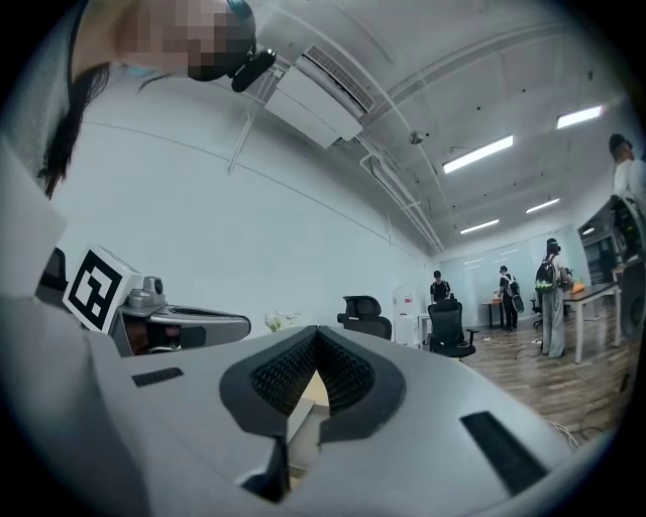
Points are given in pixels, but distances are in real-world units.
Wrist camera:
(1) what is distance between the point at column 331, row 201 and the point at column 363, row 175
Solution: 1.30 m
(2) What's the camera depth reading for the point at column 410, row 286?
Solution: 2.85 m
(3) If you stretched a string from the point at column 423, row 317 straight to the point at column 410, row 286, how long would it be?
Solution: 0.73 m
